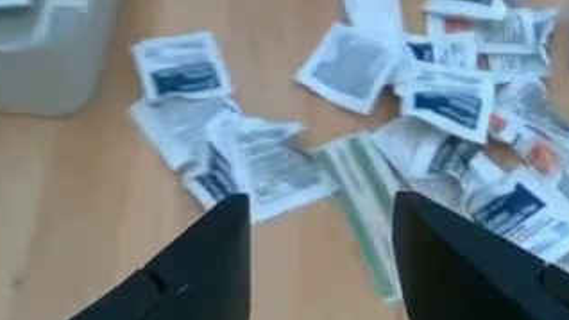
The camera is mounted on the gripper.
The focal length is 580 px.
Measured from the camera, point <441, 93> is 317 mm away.
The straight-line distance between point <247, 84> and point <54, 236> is 131 mm.
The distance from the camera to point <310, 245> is 295 mm.
